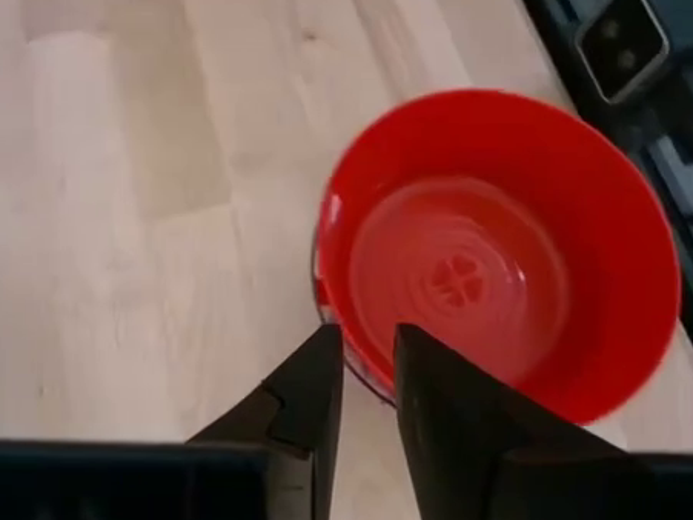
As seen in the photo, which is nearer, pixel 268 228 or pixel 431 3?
pixel 268 228

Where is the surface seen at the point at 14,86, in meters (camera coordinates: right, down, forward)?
(-0.187, -0.098, 0.266)

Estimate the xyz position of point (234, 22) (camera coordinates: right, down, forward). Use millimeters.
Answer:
(-66, -139, 287)

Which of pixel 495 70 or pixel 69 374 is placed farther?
pixel 495 70

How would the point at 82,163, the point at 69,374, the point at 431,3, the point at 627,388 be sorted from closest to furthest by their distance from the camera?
the point at 627,388 → the point at 69,374 → the point at 82,163 → the point at 431,3

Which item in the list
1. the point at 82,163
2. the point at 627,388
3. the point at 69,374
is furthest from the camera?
the point at 82,163

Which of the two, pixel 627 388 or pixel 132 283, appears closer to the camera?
pixel 627 388

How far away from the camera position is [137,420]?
0.214 metres

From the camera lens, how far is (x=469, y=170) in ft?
0.716

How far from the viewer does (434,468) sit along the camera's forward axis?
72mm

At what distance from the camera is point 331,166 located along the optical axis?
0.850 feet

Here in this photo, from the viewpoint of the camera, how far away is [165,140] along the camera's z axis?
0.260 metres

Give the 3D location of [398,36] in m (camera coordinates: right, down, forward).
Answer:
(0.030, -0.129, 0.289)

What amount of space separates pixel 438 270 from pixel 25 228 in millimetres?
204

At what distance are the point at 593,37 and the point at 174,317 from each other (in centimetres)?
25.0

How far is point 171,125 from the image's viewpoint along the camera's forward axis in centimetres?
26.3

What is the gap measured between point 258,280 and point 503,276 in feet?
0.362

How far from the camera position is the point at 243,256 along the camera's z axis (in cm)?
24.1

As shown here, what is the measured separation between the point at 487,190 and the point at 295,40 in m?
0.145

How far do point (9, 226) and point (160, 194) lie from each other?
0.255 feet

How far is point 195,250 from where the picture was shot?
0.790 feet

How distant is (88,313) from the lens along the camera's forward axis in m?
0.228

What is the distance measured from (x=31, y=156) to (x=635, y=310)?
0.287m
